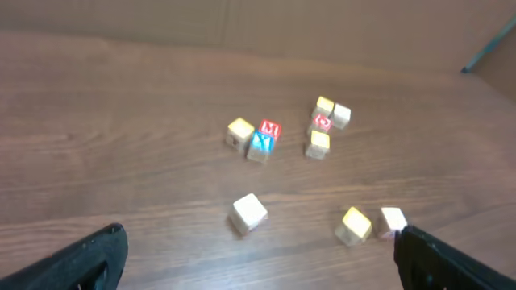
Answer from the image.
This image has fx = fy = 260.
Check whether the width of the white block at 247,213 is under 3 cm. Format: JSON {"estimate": false}
